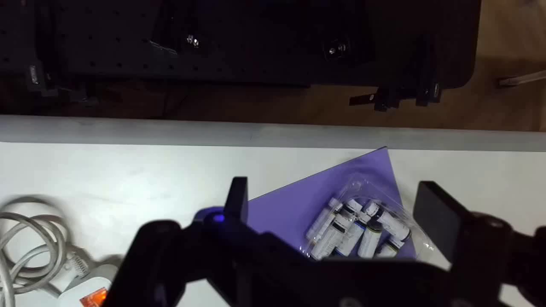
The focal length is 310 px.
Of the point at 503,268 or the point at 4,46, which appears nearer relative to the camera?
the point at 503,268

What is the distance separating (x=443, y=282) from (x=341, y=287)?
0.03 m

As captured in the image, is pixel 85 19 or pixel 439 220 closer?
pixel 439 220

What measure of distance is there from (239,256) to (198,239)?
0.080 feet

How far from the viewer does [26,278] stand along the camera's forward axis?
0.42 meters

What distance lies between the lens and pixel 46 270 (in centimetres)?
41.8

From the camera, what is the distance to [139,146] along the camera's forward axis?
43.0 cm

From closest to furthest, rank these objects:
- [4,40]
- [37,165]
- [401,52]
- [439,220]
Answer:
1. [439,220]
2. [4,40]
3. [37,165]
4. [401,52]

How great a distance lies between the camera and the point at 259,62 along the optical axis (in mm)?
446

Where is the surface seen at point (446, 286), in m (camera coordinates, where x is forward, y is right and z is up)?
(0.075, 0.041, -0.032)

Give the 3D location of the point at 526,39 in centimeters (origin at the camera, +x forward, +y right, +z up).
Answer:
(151.5, 121.5, 55.7)

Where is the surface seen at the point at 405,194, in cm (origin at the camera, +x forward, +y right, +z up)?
(51.5, 21.6, -6.5)

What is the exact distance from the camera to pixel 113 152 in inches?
16.75

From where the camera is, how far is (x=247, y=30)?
1.428ft

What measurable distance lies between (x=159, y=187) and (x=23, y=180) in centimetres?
16.9

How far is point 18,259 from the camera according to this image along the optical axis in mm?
426

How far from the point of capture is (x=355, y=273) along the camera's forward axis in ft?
0.29

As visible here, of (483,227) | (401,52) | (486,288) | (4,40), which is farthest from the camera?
(401,52)

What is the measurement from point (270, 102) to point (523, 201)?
93.6 cm

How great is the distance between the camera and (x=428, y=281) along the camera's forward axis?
88 mm

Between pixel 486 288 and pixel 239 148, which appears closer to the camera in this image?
pixel 486 288

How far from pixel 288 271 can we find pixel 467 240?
6.0 cm

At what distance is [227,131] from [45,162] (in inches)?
9.52
